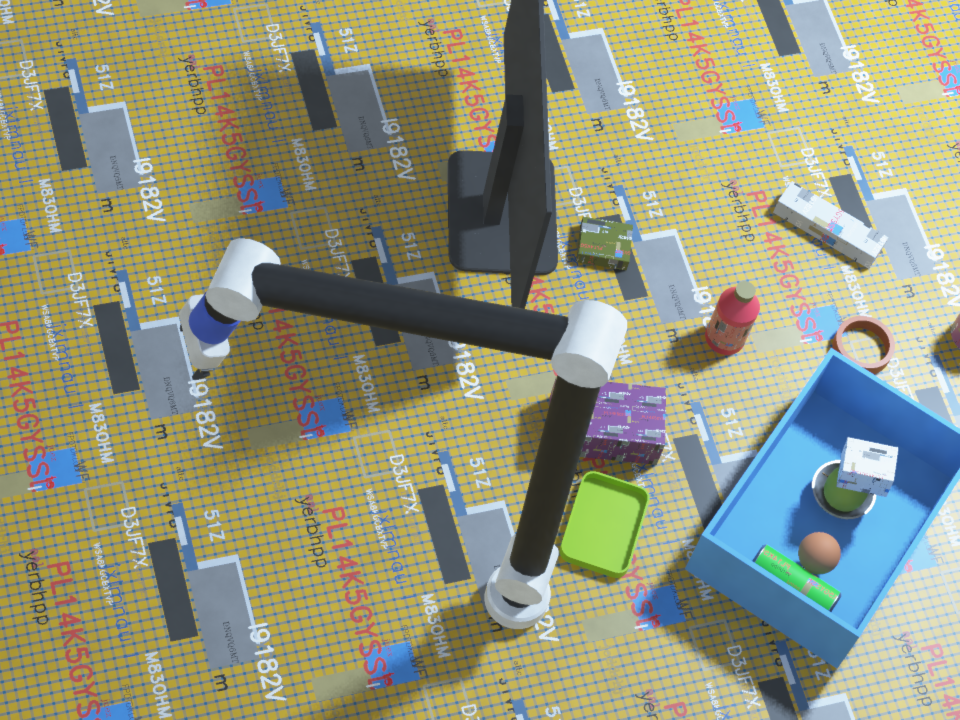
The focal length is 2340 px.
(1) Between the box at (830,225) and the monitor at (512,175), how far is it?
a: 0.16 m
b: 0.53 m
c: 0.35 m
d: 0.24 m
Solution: b
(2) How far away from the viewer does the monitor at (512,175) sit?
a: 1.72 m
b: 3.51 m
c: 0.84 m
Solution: b
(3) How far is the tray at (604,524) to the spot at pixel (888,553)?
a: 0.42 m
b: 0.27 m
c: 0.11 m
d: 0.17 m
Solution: a
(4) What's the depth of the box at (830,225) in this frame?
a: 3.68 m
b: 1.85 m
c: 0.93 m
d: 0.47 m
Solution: a
